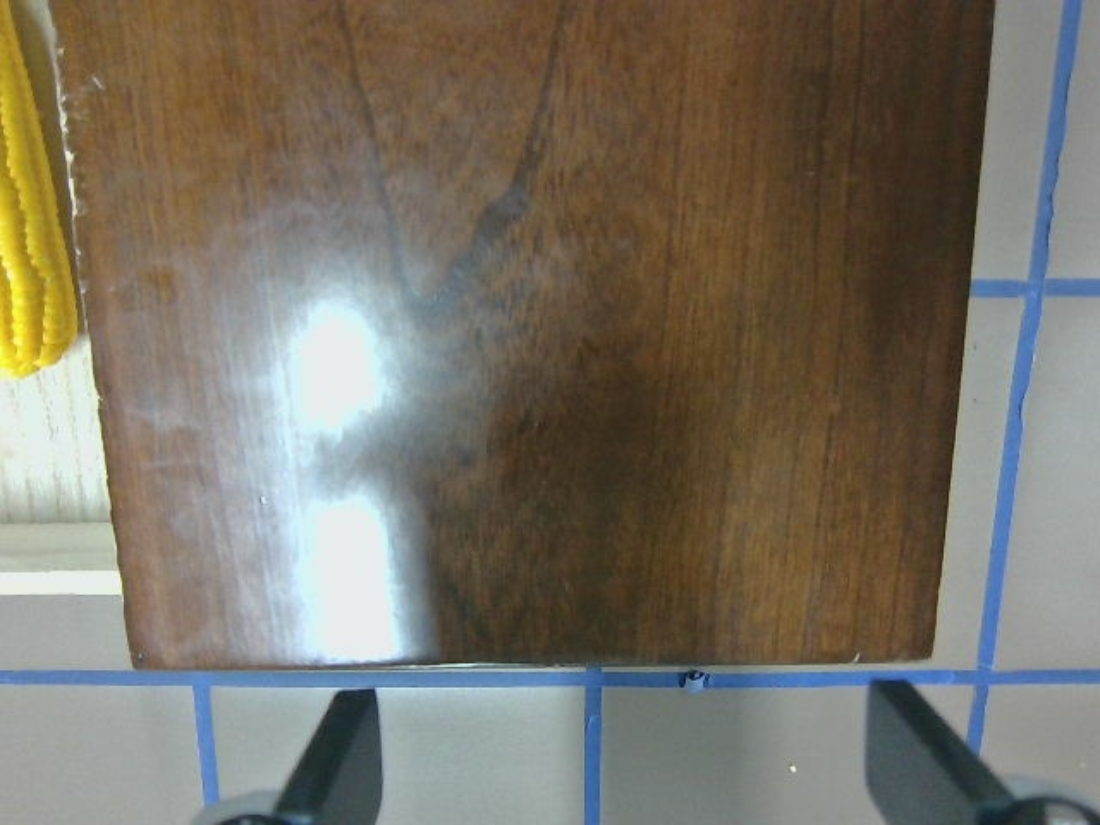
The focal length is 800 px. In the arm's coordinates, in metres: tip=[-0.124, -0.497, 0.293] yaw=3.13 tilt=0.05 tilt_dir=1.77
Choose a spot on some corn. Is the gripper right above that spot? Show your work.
Corn: at (36, 284)
Where the gripper would land: (593, 553)
Offset right in the picture ~ -0.196 m
Offset up in the picture ~ 0.088 m
Picture right, in the arm's axes = (cos(yaw), sin(yaw)) = (cos(3.13), sin(3.13)) = (-1.000, 0.012)
Picture up, in the arm's axes = (-sin(yaw), cos(yaw)) = (-0.012, -1.000)
Move = offset right * picture right + offset up * picture up = -0.196 * (-1.000, 0.012) + 0.088 * (-0.012, -1.000) = (0.195, -0.090) m
New position = tip + move = (-0.124, -0.497) + (0.195, -0.090) = (0.071, -0.587) m
Length of the move = sqrt(0.195**2 + (-0.090)**2) = 0.215 m
Lined up (within 0.02 m)? 0.215 >= 0.02, so no
